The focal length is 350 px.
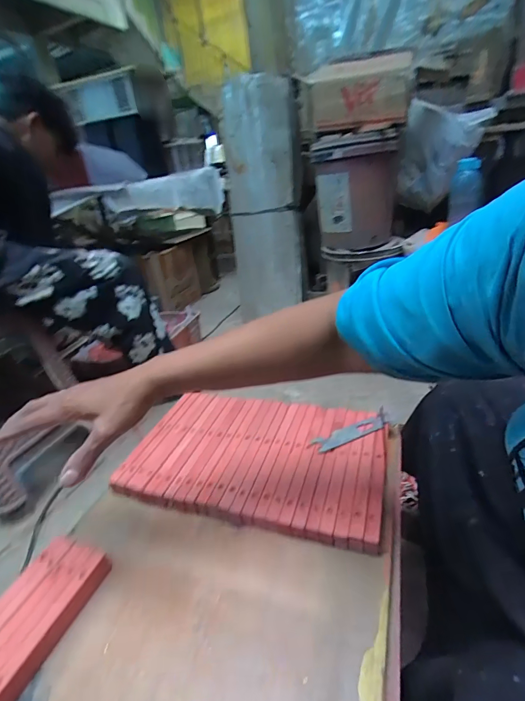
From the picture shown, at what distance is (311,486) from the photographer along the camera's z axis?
453mm

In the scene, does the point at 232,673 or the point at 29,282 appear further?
the point at 29,282

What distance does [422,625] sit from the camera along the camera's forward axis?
597mm

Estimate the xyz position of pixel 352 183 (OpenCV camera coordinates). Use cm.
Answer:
(28.6, -53.3, 113.1)

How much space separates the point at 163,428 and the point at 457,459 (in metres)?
0.444

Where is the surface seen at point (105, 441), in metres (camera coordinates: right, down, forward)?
(-0.142, 0.082, 0.321)

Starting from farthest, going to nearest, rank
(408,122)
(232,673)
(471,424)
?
1. (408,122)
2. (471,424)
3. (232,673)

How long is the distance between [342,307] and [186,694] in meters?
0.365

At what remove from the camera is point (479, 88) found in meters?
1.477

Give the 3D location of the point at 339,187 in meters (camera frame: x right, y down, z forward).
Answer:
(0.280, -0.594, 1.290)

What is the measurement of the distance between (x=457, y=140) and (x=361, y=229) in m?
0.519

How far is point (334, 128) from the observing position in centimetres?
124.2

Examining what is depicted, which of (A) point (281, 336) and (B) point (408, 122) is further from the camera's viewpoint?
(B) point (408, 122)

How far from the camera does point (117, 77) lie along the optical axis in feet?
5.403

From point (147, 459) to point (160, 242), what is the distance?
1.746 m

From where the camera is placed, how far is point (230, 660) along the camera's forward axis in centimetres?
32.5

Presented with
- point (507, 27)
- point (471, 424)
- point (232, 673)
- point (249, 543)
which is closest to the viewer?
point (232, 673)

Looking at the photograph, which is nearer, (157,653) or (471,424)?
(157,653)

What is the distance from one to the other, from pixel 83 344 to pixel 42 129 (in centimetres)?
72.0

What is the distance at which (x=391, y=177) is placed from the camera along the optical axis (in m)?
1.263

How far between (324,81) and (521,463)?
146.2 centimetres

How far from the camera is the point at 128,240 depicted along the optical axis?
7.634 ft

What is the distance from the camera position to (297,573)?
1.272 feet
